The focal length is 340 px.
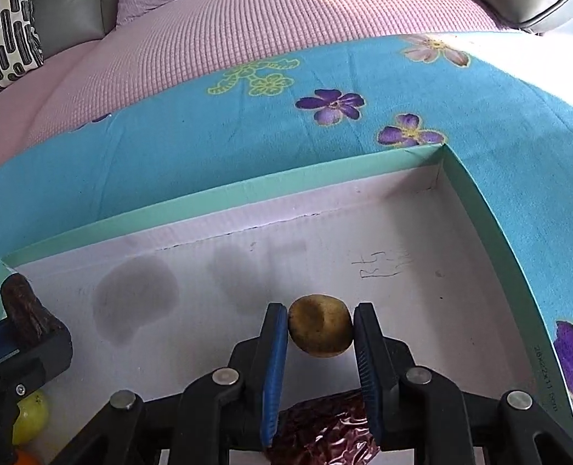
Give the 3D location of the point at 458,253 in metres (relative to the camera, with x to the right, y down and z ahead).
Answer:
(0.079, 0.010, 0.140)

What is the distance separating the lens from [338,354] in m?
0.12

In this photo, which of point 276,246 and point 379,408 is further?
point 276,246

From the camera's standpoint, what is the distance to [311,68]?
0.26 m

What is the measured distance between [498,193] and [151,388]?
0.657 ft

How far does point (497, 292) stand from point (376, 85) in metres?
0.18

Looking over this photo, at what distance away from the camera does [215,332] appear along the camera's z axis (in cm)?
14.6

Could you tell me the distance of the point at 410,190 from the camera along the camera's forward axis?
0.528 feet

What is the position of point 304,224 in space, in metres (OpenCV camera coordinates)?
(0.009, -0.004, 0.168)

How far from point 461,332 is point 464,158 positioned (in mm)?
104

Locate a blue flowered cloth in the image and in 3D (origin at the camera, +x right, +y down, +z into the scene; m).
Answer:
(209, 147), at (-0.054, -0.059, 0.223)

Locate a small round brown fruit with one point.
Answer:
(319, 325)

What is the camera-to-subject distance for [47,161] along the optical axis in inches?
11.01

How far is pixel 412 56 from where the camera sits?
0.24m

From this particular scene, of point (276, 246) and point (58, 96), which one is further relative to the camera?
point (58, 96)

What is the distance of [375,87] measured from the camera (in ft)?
0.74

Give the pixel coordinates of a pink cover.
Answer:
(264,32)

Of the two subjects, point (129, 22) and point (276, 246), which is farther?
point (129, 22)

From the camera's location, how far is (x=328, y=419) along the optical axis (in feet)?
0.30

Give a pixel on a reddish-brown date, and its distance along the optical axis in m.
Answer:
(324, 451), 0.085 m

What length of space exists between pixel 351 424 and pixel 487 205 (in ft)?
0.32
